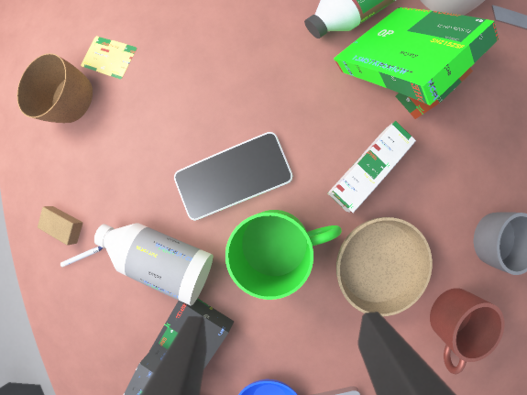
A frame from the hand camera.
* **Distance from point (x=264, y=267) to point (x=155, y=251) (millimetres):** 138
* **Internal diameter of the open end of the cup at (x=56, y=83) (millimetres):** 90
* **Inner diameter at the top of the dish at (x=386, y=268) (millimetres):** 113
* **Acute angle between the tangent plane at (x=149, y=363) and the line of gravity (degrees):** 12
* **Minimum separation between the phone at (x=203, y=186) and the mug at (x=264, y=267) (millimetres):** 21
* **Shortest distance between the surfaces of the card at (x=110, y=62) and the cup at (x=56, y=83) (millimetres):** 13
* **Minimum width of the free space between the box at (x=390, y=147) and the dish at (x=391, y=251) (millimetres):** 19
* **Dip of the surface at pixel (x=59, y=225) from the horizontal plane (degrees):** 0
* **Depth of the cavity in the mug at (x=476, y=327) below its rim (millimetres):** 79
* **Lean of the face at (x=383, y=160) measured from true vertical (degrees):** 90
